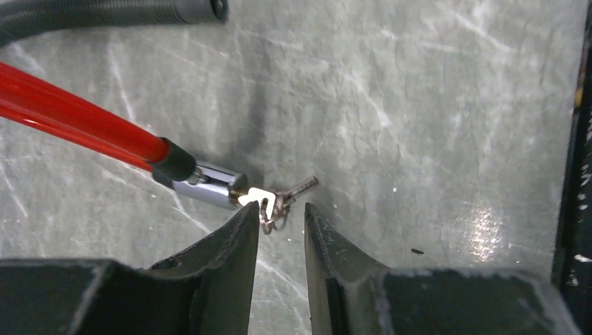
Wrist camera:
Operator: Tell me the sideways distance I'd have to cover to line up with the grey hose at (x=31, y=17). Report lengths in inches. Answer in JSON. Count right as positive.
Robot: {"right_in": -8.5}
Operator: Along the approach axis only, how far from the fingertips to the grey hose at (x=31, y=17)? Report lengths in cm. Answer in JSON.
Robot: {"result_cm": 17.3}
